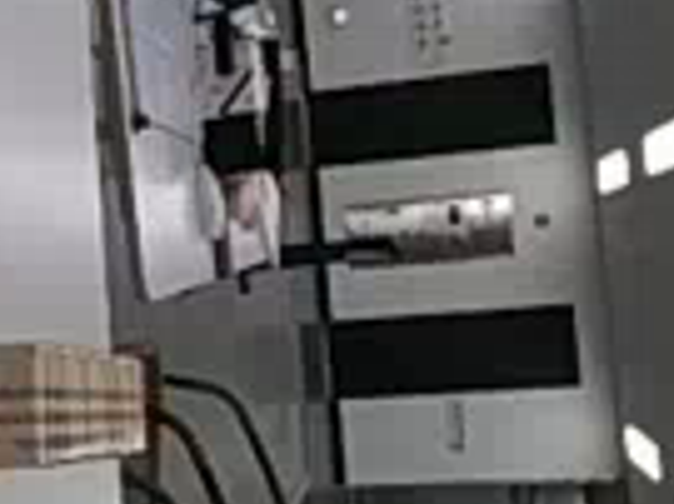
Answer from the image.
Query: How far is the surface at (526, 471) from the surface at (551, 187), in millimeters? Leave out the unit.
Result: 2213
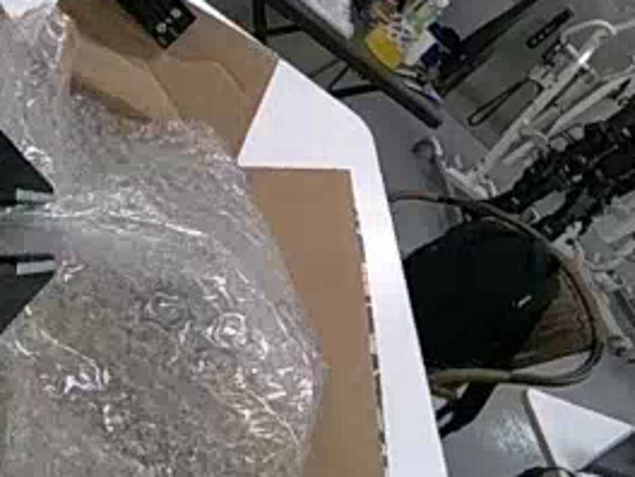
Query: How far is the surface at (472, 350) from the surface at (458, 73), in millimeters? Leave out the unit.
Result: 3957
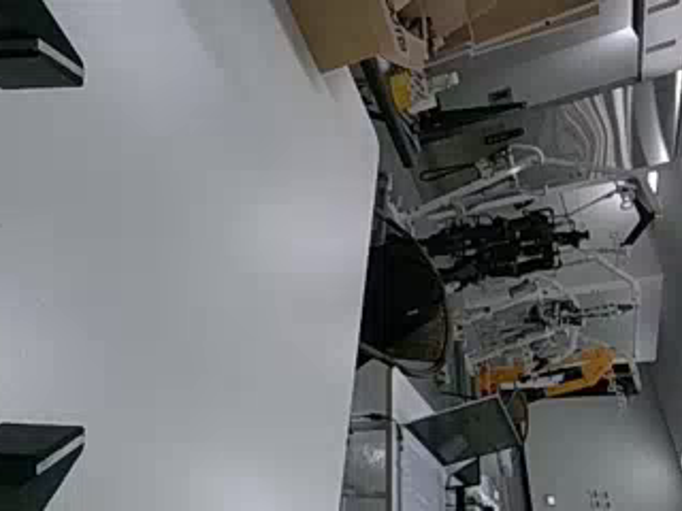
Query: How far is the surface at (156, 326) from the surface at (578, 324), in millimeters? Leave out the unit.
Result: 4197
